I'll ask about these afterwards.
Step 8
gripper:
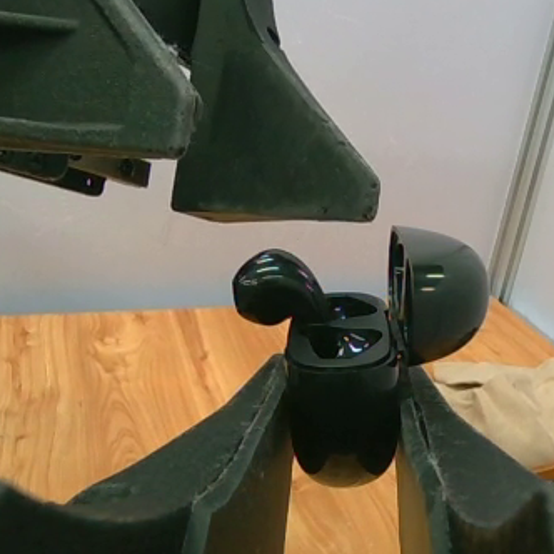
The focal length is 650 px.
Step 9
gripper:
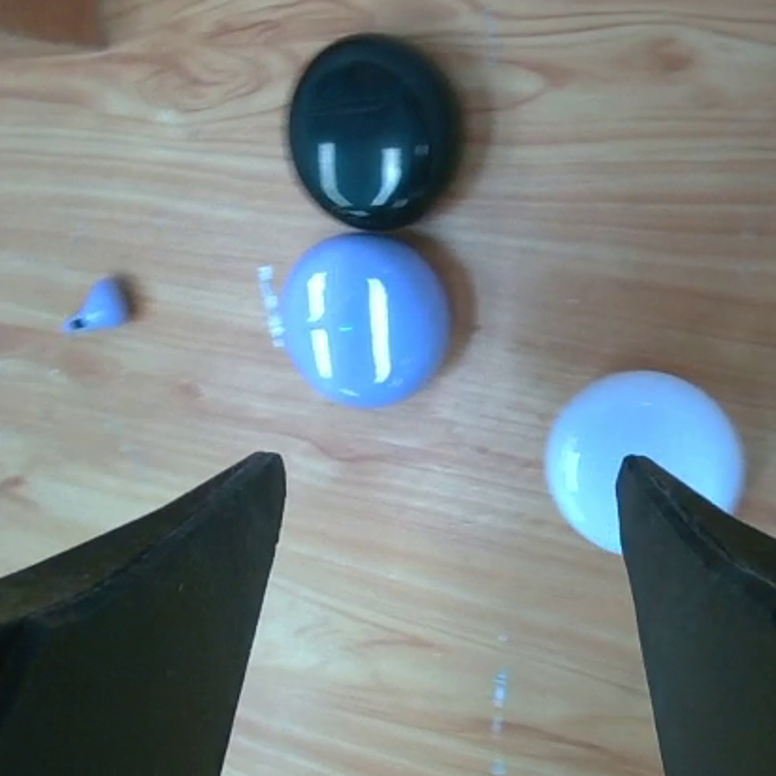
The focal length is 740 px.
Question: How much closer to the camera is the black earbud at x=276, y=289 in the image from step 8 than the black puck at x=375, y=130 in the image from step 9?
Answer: 2.4in

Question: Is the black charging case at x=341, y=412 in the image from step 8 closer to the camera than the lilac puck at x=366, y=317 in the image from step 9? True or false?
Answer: true

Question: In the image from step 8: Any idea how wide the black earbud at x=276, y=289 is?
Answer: 0.7in

